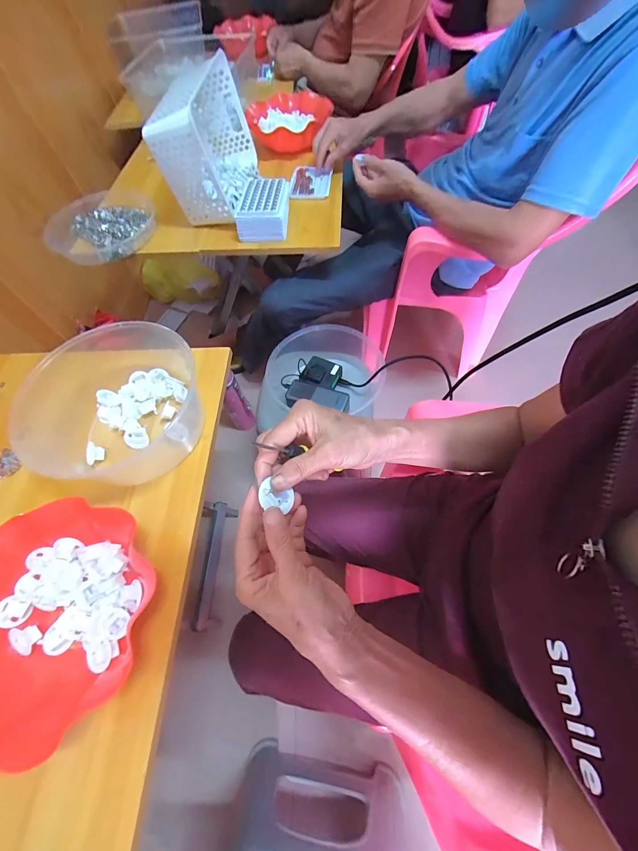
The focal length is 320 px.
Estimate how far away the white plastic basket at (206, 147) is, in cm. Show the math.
Opposite edges: (181, 73), (227, 224)
Actual span ≈ 34.1 cm
Span in pixels = √((227 - 181)² + (224 - 73)²) = 158 px
Distance = focal length · actual span / span in pixels = 320 · 34.1 / 158 = 69.1 cm
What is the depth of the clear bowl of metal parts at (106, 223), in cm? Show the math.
Opposite edges: (43, 241), (154, 213)
Actual span ≈ 25.4 cm
Span in pixels = √((154 - 43)² + (241 - 213)²) = 114 px
Distance = focal length · actual span / span in pixels = 320 · 25.4 / 114 = 71.3 cm
